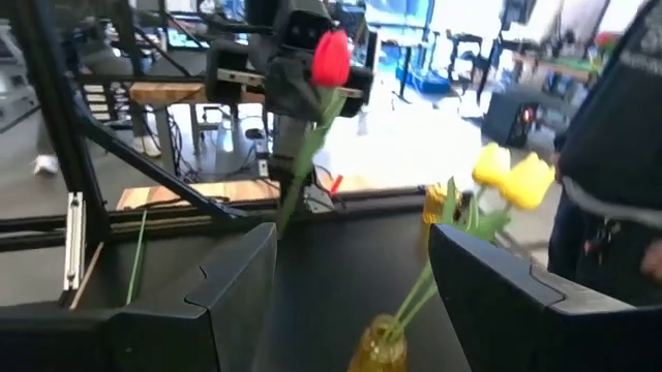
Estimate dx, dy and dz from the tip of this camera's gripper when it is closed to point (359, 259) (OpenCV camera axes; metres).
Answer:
(0.045, 0.123, 0.508)

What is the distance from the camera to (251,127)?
2.88 metres

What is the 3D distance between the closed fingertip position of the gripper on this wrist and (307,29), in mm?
306

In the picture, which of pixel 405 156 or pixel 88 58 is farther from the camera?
pixel 405 156

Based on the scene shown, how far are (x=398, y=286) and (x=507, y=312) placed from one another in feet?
1.71

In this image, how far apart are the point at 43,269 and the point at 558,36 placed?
4.45 m

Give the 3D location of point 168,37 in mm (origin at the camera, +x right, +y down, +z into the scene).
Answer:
(-1084, -978, 2239)

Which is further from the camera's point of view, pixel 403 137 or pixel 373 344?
pixel 403 137

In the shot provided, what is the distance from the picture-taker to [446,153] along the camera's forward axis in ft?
10.77

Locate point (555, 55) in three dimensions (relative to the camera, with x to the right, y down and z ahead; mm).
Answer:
(2418, -1363, 3539)

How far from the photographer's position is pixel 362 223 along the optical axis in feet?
2.37

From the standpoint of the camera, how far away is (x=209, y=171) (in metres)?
2.17

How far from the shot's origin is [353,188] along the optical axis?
81.6 centimetres

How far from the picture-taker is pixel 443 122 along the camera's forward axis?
4182 mm

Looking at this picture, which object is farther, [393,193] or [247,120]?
[247,120]

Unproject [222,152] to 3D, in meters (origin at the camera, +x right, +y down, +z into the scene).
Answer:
(-0.762, -0.220, 2.404)

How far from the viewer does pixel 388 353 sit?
0.35 metres

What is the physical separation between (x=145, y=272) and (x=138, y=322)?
0.60 meters

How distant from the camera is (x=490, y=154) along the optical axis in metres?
0.34

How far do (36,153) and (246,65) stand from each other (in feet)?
10.51

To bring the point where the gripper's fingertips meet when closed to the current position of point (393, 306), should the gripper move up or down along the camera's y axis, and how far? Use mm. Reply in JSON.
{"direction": "down", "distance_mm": 176}

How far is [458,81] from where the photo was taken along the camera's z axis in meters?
4.81

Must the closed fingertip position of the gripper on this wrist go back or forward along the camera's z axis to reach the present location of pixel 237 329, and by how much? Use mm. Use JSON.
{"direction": "back", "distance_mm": 41}

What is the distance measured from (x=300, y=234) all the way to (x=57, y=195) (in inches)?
89.10

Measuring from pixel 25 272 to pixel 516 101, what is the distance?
378.3cm

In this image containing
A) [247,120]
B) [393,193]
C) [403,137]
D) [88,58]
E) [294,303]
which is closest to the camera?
[294,303]

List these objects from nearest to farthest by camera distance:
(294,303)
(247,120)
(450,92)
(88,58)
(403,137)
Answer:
(294,303), (88,58), (247,120), (403,137), (450,92)
